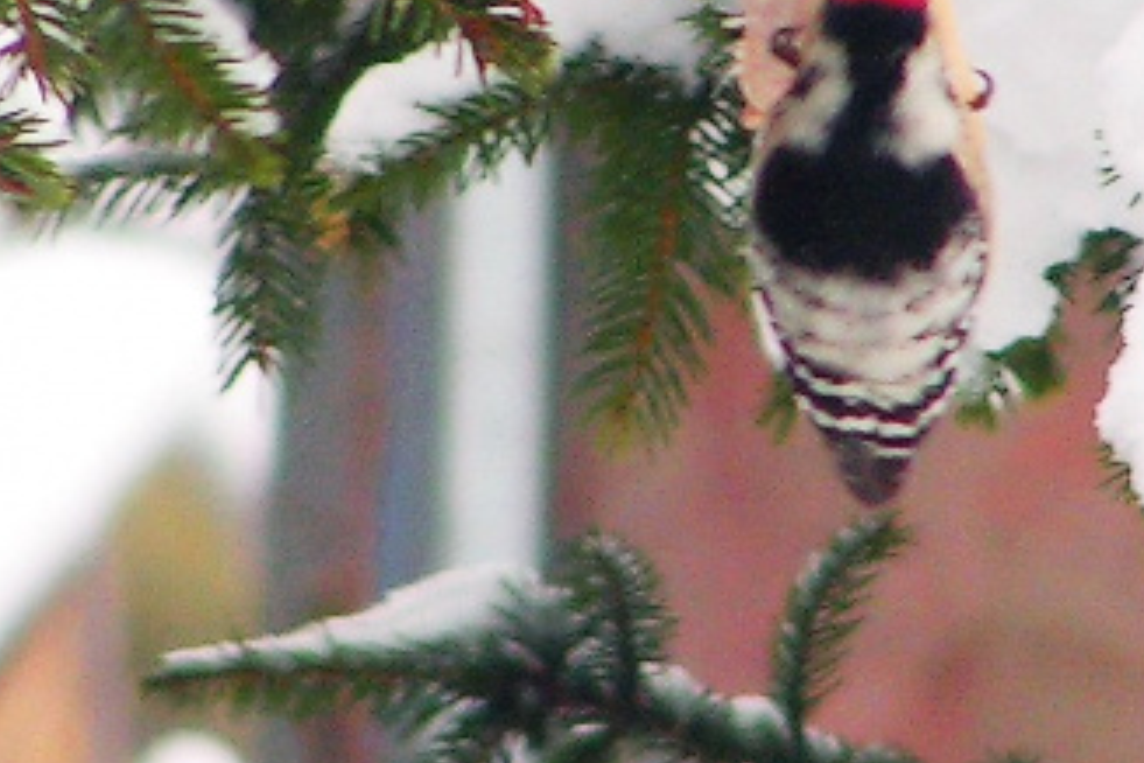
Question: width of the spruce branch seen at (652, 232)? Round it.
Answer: About 4 centimetres, judging by the image.

